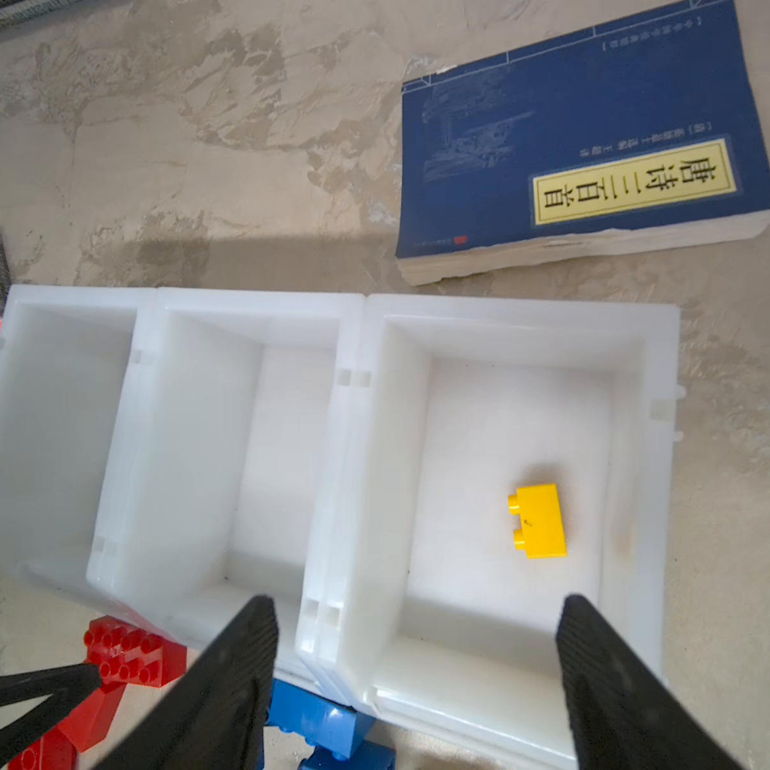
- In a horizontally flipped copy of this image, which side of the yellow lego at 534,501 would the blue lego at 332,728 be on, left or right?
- Right.
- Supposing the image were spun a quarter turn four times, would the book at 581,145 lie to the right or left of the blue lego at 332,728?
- Right.
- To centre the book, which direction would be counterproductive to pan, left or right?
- Left.
